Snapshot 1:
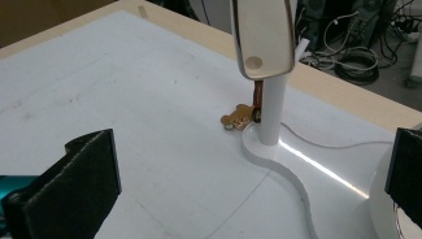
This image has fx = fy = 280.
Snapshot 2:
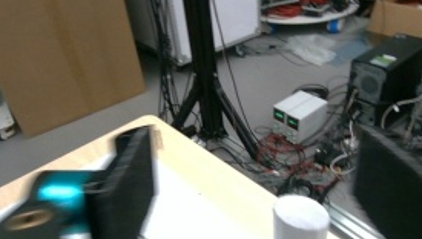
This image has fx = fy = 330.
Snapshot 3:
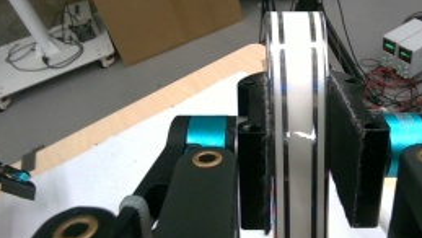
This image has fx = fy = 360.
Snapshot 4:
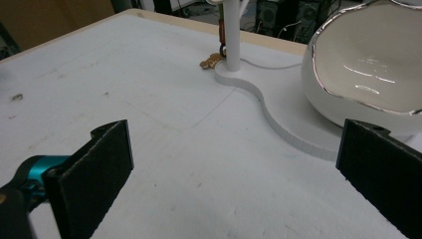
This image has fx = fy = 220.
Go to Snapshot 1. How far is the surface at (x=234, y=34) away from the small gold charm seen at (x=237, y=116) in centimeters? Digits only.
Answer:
15.7
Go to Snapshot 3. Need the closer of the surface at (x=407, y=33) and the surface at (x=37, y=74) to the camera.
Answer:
surface at (x=407, y=33)
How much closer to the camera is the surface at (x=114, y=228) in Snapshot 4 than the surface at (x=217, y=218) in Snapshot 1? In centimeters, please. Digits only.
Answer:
6.7
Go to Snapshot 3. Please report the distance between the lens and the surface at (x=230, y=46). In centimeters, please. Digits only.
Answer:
188.9
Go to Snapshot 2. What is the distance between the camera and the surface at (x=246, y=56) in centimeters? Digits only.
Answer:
247.2
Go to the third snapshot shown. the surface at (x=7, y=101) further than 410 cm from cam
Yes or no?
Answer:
no
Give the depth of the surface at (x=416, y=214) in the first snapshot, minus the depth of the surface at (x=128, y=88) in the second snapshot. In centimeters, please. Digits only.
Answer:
-196.2
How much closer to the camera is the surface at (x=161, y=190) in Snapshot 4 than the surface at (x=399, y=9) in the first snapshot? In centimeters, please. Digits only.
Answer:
159.4
